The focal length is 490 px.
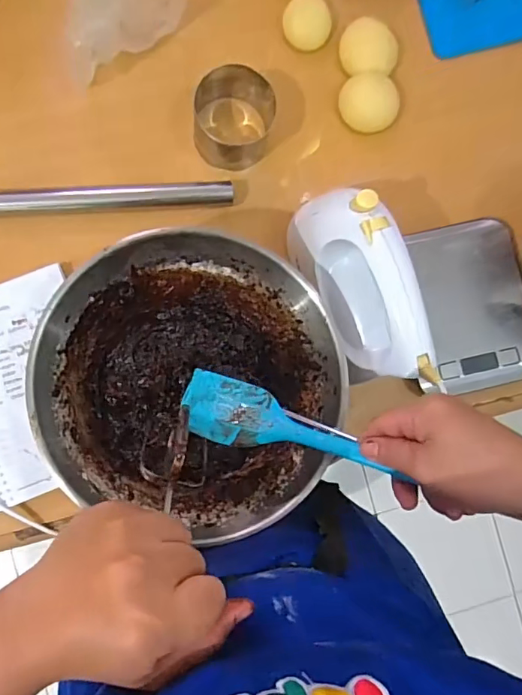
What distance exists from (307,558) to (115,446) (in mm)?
207

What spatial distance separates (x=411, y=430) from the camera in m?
0.31

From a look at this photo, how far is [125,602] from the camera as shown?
18.9 centimetres

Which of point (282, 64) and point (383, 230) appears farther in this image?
point (282, 64)

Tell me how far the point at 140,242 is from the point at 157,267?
4.1 cm

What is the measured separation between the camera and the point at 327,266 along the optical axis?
0.47 meters

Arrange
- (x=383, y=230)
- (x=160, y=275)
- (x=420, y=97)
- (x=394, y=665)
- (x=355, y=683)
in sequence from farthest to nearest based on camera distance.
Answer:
(x=420, y=97) → (x=160, y=275) → (x=383, y=230) → (x=394, y=665) → (x=355, y=683)

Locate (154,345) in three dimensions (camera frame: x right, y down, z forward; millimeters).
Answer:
(-104, 0, 467)

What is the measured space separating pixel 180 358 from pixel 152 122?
0.894 ft

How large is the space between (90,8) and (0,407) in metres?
0.37

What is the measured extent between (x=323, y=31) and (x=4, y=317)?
1.484 feet

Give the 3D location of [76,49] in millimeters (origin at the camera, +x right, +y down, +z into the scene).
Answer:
(-172, -272, 469)

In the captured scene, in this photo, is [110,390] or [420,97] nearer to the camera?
[110,390]

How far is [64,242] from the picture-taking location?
53.7 cm

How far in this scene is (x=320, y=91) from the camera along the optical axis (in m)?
0.57

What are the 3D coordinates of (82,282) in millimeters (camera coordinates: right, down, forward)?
(-152, -54, 411)

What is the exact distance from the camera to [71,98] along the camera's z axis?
0.54 metres

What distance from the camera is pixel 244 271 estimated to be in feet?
1.52

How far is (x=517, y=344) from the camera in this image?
543mm

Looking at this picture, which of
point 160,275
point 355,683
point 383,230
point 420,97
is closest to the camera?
point 355,683

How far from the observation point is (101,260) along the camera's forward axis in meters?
0.41

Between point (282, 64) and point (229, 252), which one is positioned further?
point (282, 64)

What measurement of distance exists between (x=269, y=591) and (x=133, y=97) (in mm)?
513
